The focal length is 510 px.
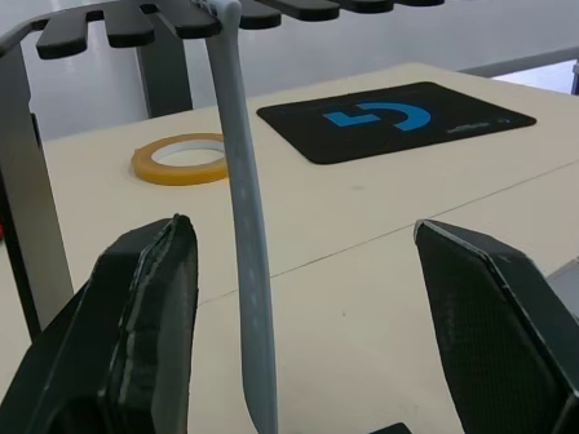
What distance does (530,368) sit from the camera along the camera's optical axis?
0.062 meters

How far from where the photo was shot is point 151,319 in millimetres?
64

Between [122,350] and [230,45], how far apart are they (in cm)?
5.9

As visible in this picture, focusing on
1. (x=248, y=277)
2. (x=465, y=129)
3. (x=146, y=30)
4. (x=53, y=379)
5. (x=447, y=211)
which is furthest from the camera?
(x=465, y=129)

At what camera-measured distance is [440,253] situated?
0.087 m

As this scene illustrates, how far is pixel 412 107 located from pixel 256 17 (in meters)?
0.571

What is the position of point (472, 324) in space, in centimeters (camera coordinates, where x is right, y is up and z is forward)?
(2.7, -1.6, 7.7)

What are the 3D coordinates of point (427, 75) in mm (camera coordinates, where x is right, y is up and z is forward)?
(213, 221, 792)

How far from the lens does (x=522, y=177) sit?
0.444 metres

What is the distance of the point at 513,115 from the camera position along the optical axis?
22.77 inches

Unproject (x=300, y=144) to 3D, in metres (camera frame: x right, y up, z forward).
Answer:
(0.011, 0.077, 0.532)

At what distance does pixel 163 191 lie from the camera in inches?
18.20

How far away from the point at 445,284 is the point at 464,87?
691 millimetres

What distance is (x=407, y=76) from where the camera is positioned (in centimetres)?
78.8

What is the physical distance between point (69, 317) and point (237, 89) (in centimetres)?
5.6

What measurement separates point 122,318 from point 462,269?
1.94 inches

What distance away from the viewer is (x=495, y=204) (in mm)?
399

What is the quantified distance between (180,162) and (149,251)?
462 mm

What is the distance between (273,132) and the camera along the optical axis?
22.87 inches

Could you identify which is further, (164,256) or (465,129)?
(465,129)

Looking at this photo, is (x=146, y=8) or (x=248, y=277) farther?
(x=248, y=277)

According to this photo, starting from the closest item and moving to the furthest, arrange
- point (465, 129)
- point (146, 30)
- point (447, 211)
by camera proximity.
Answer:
point (146, 30)
point (447, 211)
point (465, 129)

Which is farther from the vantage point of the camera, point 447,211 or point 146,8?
point 447,211
